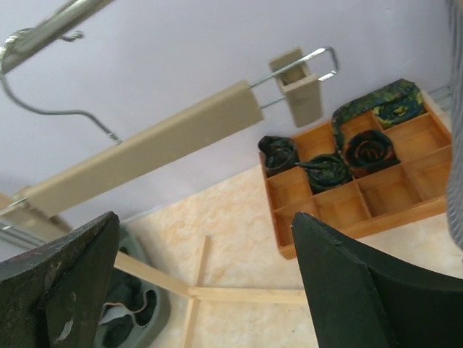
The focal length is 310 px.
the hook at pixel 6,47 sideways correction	Left by 10.6 cm
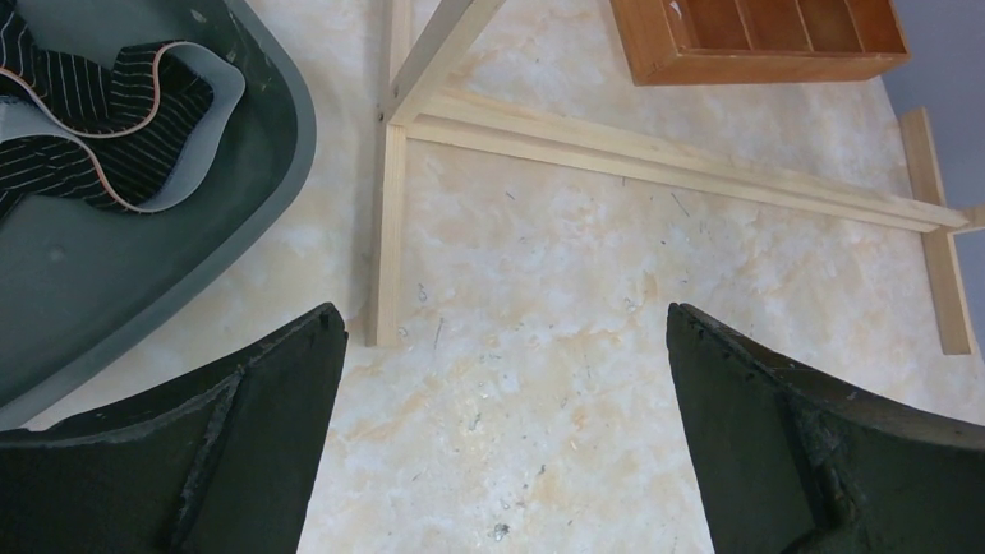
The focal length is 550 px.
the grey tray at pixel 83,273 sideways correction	Left by 19.6 cm
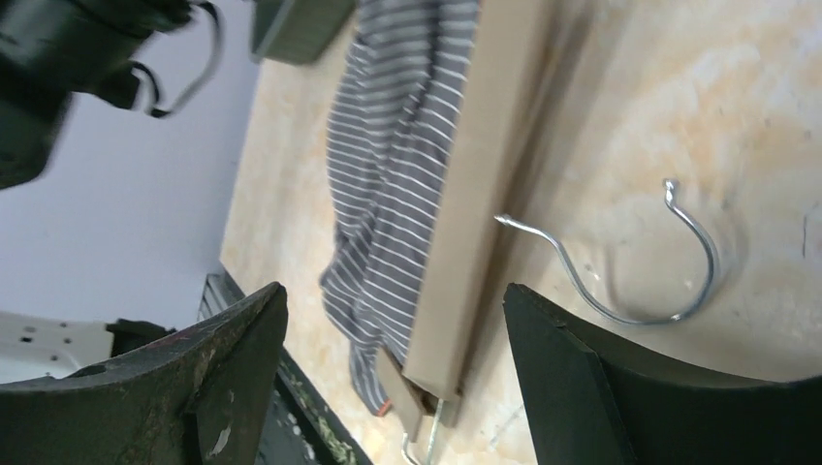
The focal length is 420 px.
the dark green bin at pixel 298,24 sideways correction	Left by 10.4 cm
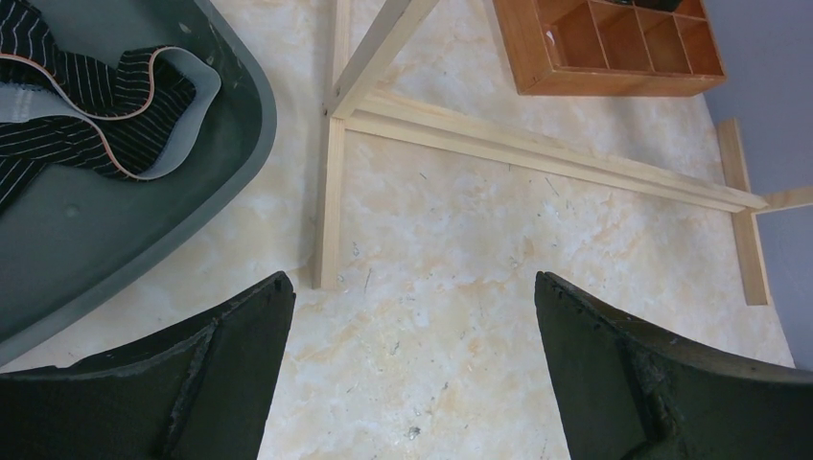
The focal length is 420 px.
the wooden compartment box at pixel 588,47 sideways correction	Right by 19.1 cm
